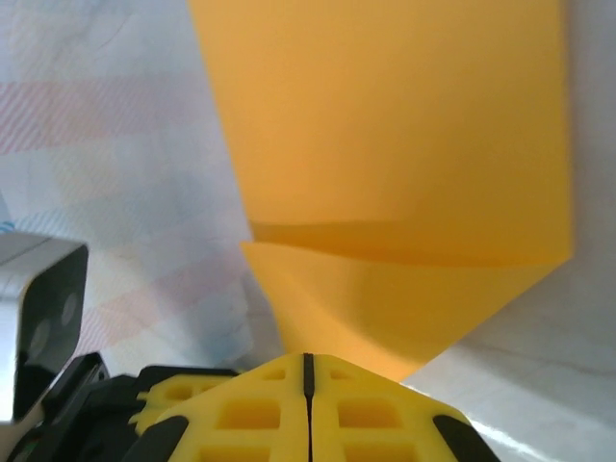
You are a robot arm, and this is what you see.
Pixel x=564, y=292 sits 0.07 m from the camera.
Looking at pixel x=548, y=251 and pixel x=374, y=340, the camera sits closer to pixel x=548, y=251.
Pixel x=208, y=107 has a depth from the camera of 0.13 m.
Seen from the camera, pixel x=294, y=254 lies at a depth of 0.12 m.
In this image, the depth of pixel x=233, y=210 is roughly 0.14 m.
